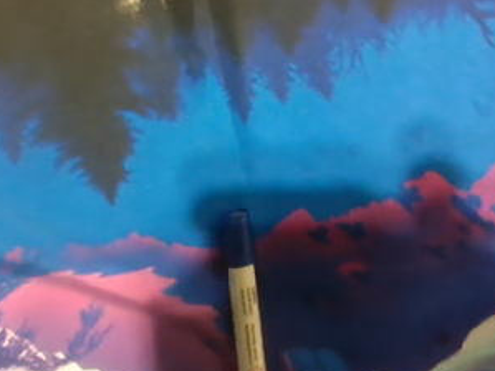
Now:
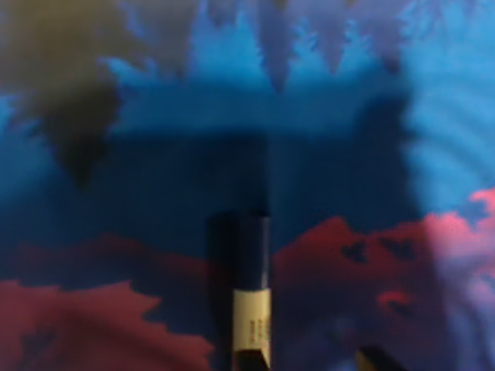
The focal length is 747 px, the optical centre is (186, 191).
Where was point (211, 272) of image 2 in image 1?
[211, 257]
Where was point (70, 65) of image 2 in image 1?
[96, 118]
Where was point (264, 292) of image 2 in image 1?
[248, 267]
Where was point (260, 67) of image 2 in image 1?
[228, 105]
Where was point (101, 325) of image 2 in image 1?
[136, 302]
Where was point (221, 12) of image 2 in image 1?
[195, 70]
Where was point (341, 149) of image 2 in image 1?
[298, 158]
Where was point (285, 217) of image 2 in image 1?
[262, 212]
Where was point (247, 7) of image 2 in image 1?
[214, 65]
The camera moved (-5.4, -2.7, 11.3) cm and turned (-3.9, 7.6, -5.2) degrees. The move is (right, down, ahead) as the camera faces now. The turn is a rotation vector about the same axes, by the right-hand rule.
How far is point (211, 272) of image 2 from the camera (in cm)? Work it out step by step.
In image 1: (211, 257)
Lens distortion: small
Without the rotation = (211, 257) rotated by (3.9, -7.6, 5.2) degrees = (108, 204)
Shift in x = 108 - 211 = -103 px
Pixels from centre = 108 - 186 = -78 px
Depth = (focal length × move right - pixels from centre × move ahead) / shift = (747 × (-5.4) - (-78) × 11.3) / (-103) = (-4033.8 - (-881.4)) / (-103) = -3152.4 / (-103) = 30.6 cm
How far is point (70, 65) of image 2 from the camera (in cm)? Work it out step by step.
In image 1: (96, 118)
Lens distortion: small
Without the rotation = (96, 118) rotated by (3.9, -7.6, 5.2) degrees = (2, 51)
Shift in x = 2 - 70 = -68 px
Pixels from centre = 2 - 186 = -184 px
Depth = (focal length × move right - pixels from centre × move ahead) / shift = (747 × (-5.4) - (-184) × 11.3) / (-68) = (-4033.8 - (-2079.2)) / (-68) = -1954.6 / (-68) = 28.7 cm
